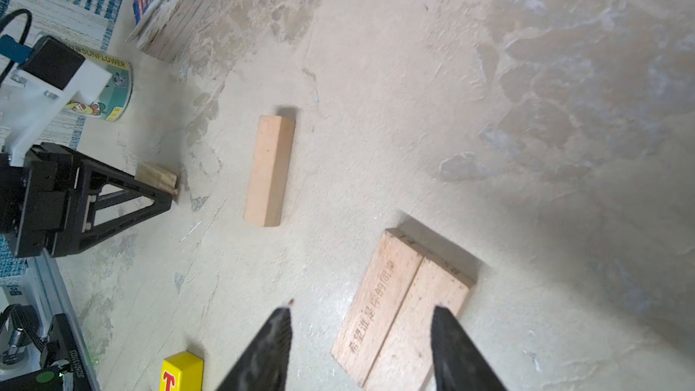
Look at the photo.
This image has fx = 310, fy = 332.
(1) Would the small end-grain block at pixel [440, 285] lead if the small end-grain block at pixel [440, 285] and the pale wood block at pixel [264, 201] got reeled in toward the camera together?
Solution: yes
(2) Trimming the picture strip by strip from its top, does the pale wood block at pixel [264, 201] survive longer than the small end-grain block at pixel [440, 285]?
Solution: no
(3) If a fog effect that thickens with distance were added to this image, which of the pale wood block at pixel [264, 201] or the small end-grain block at pixel [440, 285] would stay more clearly visible?
Solution: the small end-grain block
(4) If this photo were flipped top to bottom, would the pale wood block at pixel [264, 201] appear to the left or right of the small end-grain block at pixel [440, 285]?
Solution: left
(5) After a 180-degree roll of the camera about its lens axis, is the small end-grain block at pixel [440, 285] pictured to the left or right of the pale wood block at pixel [264, 201]?
Solution: left
